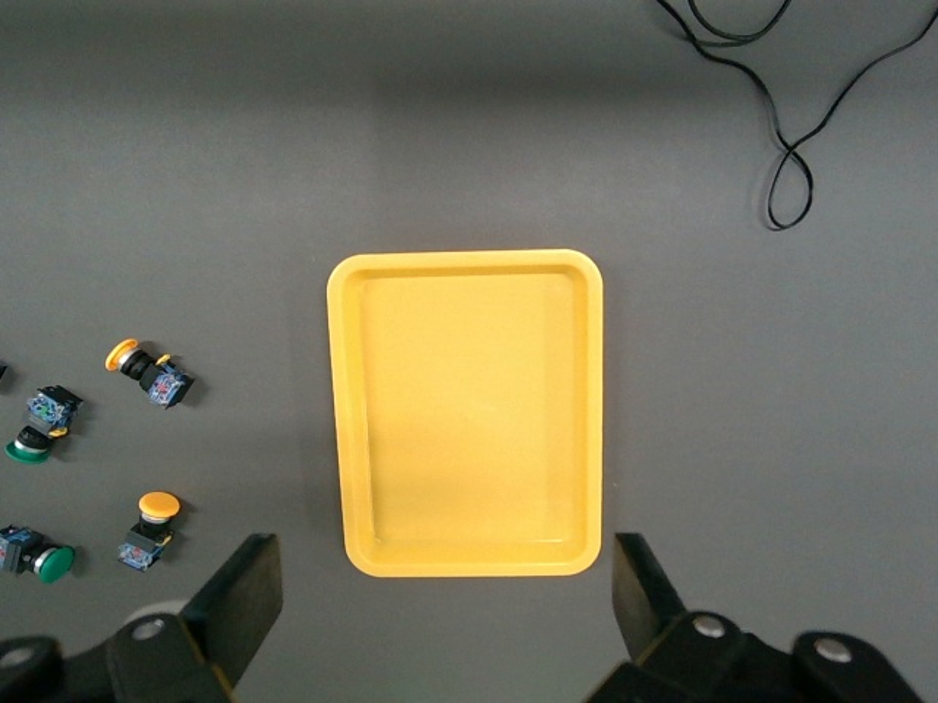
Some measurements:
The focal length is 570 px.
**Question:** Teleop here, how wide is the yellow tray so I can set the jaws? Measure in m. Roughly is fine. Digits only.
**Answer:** 0.27

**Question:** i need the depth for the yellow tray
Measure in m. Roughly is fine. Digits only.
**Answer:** 0.59

